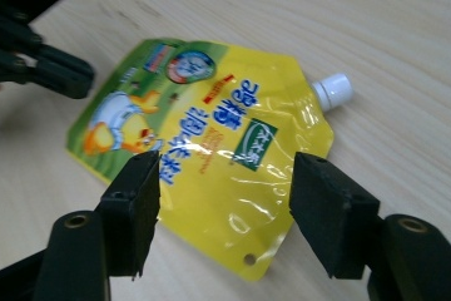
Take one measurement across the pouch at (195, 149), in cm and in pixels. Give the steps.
Actual span: about 14.8 cm
Edges: (159, 215), (251, 49)
Apparent span = sqrt((251 - 159)^2 + (215 - 49)^2) = 190 px
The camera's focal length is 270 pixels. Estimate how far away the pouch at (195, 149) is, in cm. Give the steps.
Distance from the camera = focal length * actual span / apparent span = 270 * 14.8 / 190 = 21.0 cm
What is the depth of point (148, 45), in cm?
25.7
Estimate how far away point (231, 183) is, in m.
0.178
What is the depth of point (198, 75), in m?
0.217
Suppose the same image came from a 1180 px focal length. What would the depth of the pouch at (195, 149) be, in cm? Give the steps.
Distance from the camera = focal length * actual span / apparent span = 1180 * 14.8 / 190 = 91.9 cm
